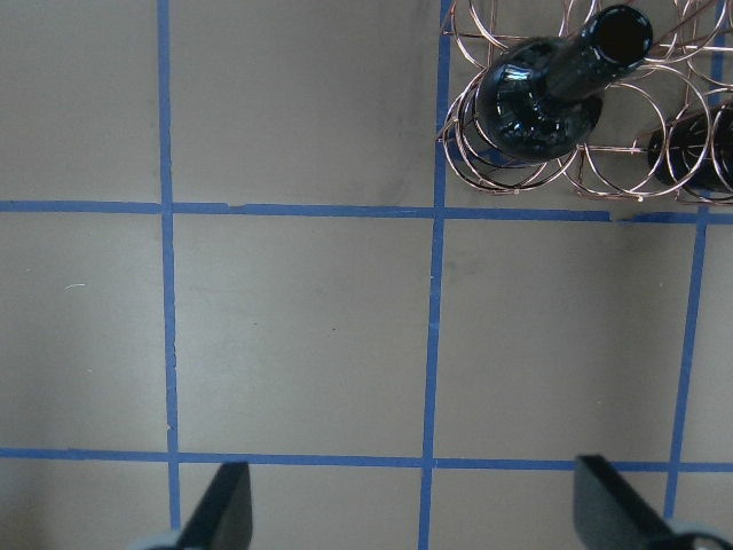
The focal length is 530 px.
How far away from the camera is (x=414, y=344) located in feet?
1.61

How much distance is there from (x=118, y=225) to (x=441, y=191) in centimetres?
29.2

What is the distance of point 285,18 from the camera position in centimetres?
45.1

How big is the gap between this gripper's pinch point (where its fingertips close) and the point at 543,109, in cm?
20.6

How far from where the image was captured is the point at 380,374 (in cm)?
49.6

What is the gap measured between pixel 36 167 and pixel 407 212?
333 millimetres

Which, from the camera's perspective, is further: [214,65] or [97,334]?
[97,334]

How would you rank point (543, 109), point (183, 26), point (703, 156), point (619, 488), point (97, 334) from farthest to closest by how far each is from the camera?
point (97, 334) → point (183, 26) → point (703, 156) → point (543, 109) → point (619, 488)

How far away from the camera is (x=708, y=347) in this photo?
491mm

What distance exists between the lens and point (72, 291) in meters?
0.48

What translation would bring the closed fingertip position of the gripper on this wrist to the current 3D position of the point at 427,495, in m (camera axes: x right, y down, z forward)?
(0.042, 0.158, 0.354)

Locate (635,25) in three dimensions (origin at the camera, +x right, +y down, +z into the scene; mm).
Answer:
(105, -99, 212)

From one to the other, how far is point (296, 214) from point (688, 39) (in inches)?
14.69

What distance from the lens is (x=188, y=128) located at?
1.523 feet

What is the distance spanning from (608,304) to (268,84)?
363mm

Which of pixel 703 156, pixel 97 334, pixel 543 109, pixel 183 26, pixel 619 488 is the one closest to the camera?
pixel 619 488

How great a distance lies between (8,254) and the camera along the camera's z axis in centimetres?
48.1

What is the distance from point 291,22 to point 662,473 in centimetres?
54.0

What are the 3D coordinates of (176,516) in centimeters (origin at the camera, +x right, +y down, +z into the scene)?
(-19.3, 24.0, 51.7)

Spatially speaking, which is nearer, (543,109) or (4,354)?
(543,109)

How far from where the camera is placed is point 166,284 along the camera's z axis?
1.588 ft

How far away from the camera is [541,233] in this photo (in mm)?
476

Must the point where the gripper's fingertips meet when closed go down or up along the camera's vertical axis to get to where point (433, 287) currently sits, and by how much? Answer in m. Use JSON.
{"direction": "up", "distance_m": 0.046}

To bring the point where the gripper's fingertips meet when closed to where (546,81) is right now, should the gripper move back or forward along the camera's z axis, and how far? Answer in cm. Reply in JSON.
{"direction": "forward", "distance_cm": 10.4}

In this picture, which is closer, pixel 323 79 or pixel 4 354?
pixel 323 79

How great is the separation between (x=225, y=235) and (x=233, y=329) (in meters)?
0.09

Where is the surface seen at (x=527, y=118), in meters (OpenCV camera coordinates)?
(0.085, -0.084, 0.291)
